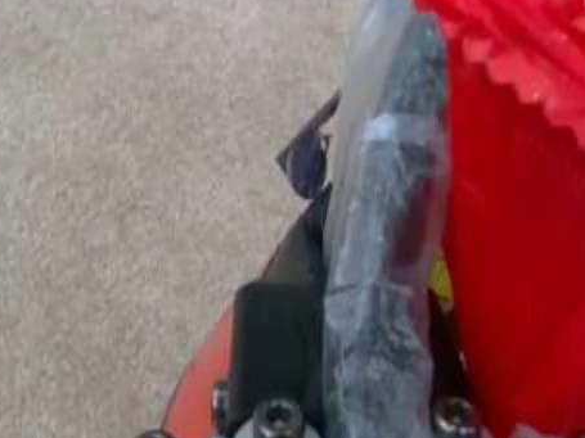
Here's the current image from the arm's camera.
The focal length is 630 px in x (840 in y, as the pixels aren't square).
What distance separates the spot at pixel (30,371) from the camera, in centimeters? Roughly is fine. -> 35 centimeters
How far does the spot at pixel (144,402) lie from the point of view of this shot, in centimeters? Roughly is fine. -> 37 centimeters
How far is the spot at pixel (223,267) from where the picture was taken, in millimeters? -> 414 millimeters
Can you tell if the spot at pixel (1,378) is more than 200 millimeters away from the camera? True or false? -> true
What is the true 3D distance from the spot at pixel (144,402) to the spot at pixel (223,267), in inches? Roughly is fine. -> 3 inches
